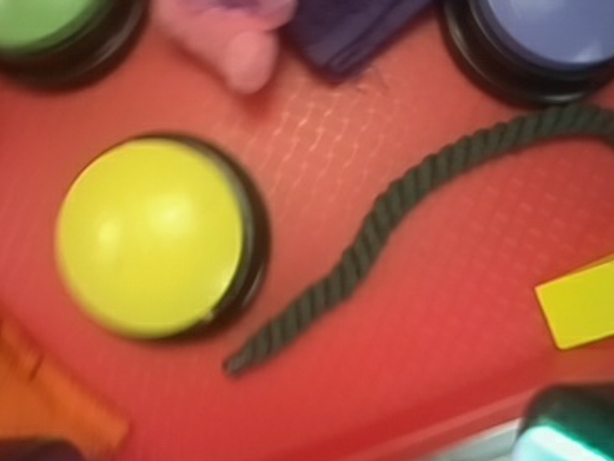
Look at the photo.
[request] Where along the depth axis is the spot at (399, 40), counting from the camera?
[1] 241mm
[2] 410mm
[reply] 1
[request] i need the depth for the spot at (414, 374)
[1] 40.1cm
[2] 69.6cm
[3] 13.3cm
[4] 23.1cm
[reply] 4
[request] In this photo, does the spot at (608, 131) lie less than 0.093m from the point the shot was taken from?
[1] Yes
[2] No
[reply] 2
